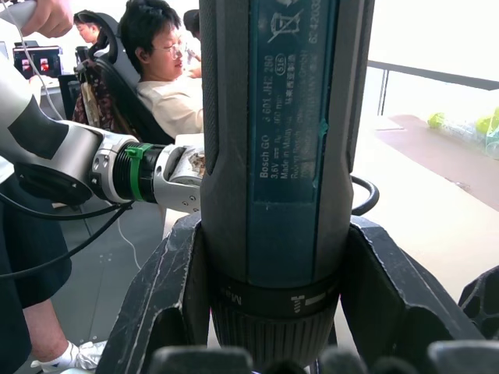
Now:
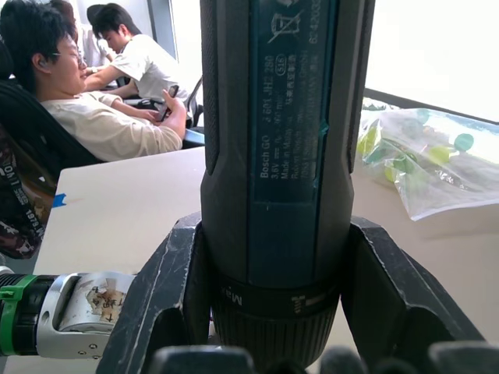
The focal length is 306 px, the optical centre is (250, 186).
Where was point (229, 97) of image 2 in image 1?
on the gripper
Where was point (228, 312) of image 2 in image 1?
on the gripper
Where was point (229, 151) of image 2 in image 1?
on the gripper
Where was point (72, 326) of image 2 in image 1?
hidden
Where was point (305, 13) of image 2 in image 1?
on the gripper
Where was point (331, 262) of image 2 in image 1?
on the gripper
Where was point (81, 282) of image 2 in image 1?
hidden
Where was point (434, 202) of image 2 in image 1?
out of view
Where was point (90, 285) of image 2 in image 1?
hidden
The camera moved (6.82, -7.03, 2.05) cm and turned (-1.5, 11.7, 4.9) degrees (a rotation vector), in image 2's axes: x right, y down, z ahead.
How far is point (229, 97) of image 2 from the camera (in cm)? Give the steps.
In image 1: it moves with the camera, so can't triangulate
Depth by eye: about 6.0 cm
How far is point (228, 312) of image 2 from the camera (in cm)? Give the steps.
In image 1: it moves with the camera, so can't triangulate
Depth by eye: about 7.7 cm
